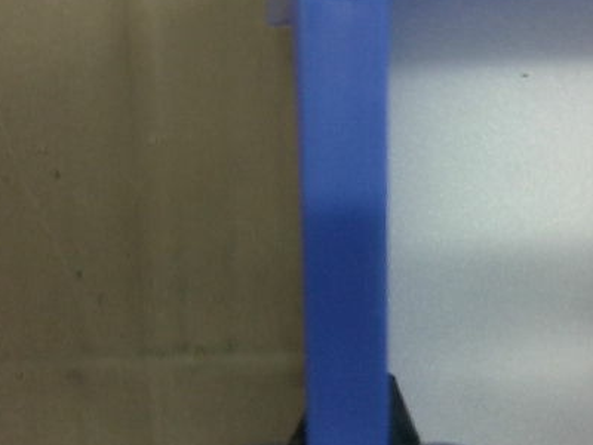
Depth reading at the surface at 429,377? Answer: Its depth is about 0.282 meters.
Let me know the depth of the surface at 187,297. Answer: 0.274 meters, roughly.
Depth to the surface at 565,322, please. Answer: Approximately 0.280 meters.
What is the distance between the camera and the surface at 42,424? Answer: Roughly 0.285 meters.
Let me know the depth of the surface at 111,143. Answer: Roughly 0.255 meters.
